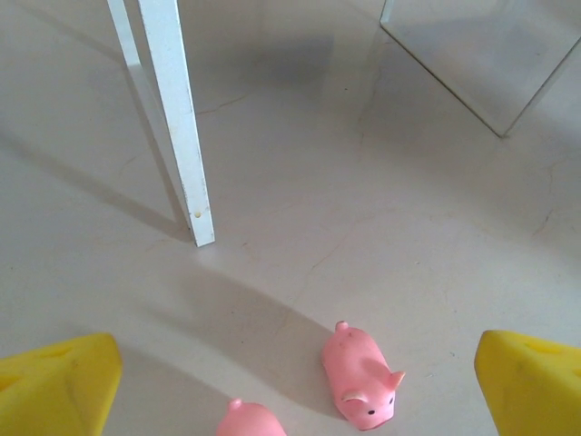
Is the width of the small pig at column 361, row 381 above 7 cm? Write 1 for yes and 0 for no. 0
